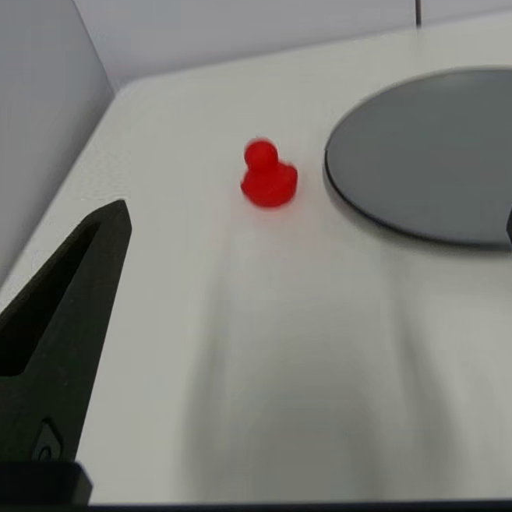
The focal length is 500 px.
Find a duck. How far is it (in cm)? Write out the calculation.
Location: (267, 174)
Edge pixels: (266, 207), (273, 144)
Size in the image = √((273 − 266)² + (207 − 144)²) = 63 px
True size ≈ 4.8 cm
Distance = focal length × true size ÷ size in the image = 500 × 4.8 ÷ 63 = 38.1 cm
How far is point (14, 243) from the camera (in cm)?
41.9
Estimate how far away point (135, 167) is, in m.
0.481
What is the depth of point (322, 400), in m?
0.259
